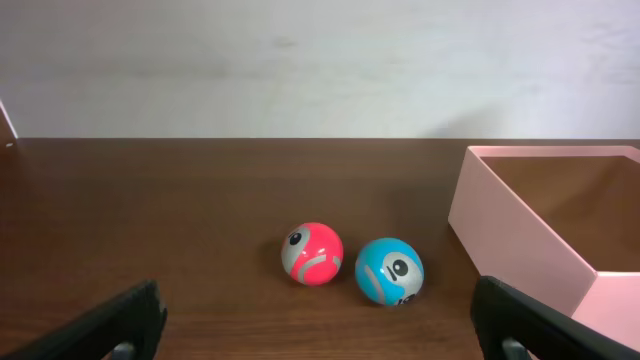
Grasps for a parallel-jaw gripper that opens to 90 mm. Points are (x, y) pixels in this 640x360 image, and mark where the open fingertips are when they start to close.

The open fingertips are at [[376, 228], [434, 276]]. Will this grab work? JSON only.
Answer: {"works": false, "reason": "slips"}

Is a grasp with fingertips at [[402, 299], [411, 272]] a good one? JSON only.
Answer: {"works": false, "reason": "too_narrow"}

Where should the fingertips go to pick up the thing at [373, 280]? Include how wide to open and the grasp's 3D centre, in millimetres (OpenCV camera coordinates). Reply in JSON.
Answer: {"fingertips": [[357, 251], [410, 314]], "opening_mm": 79, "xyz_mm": [52, 87, 284]}

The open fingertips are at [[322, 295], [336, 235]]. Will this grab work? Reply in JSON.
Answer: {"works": true}

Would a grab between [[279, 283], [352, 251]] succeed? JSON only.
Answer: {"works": true}

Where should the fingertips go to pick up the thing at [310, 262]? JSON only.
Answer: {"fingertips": [[268, 262], [352, 250]]}

